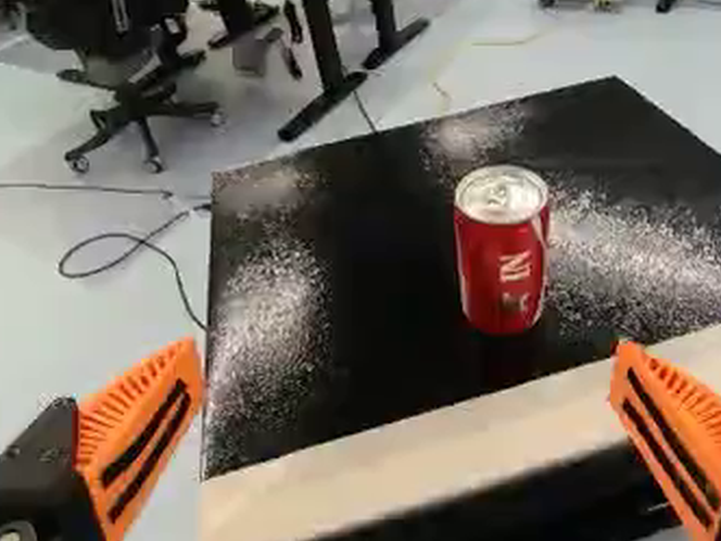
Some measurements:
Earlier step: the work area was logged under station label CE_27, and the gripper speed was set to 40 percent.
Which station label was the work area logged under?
Station label CE_27

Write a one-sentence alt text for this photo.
An orange-fingered gripper faces a red can standing on a shiny black surface, with an office chair in the background.

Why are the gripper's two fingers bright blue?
They're orange, not blue.

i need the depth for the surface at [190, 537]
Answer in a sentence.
The camera is 110.2 cm from the surface at [190, 537].

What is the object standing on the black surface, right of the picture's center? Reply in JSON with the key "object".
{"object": "red drink can"}

